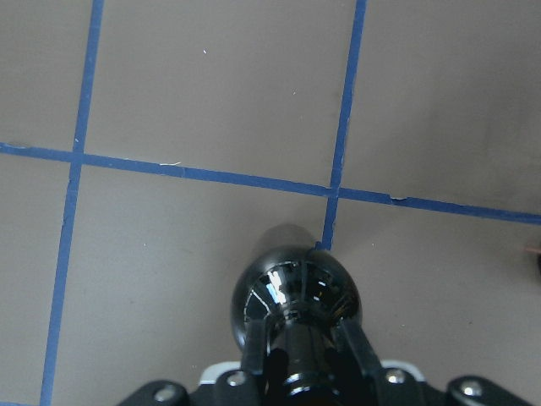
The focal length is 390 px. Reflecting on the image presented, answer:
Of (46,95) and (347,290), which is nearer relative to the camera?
(347,290)

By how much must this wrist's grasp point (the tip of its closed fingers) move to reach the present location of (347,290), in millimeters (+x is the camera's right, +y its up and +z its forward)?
(25, 14, 36)

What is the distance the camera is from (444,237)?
37.9 centimetres

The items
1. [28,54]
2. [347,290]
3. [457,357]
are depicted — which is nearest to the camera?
[347,290]

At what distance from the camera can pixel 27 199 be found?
1.182 ft

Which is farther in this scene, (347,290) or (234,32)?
(234,32)

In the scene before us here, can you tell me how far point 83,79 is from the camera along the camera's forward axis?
14.16 inches

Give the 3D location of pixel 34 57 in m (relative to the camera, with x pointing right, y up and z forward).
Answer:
(-0.220, 0.133, 0.357)

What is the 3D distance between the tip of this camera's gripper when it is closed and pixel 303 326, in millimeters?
8

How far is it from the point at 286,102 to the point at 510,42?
0.742 ft

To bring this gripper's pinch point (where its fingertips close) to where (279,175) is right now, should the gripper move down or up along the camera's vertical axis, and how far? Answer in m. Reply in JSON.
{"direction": "up", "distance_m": 0.084}

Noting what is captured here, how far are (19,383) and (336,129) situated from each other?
0.382 meters

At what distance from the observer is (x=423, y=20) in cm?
37.2

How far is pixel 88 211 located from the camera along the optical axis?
363 mm

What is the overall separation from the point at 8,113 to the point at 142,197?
143mm

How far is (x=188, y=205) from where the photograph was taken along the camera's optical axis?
367mm

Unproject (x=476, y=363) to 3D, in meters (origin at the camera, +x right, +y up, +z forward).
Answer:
(0.199, -0.159, 0.384)

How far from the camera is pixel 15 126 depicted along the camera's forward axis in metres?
0.358

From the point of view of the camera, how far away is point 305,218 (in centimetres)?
37.2

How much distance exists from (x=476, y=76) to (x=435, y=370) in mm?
289

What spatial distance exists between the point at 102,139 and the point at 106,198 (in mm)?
54

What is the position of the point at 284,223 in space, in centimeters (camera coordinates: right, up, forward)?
(1.0, -2.0, 37.2)

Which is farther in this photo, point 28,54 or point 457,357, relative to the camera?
point 457,357

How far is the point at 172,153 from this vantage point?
365 mm

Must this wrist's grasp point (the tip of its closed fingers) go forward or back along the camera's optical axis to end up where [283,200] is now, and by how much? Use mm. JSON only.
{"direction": "forward", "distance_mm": 211}

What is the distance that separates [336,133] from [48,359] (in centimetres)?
34.5

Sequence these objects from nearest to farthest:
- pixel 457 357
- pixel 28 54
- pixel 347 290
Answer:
pixel 347 290 → pixel 28 54 → pixel 457 357
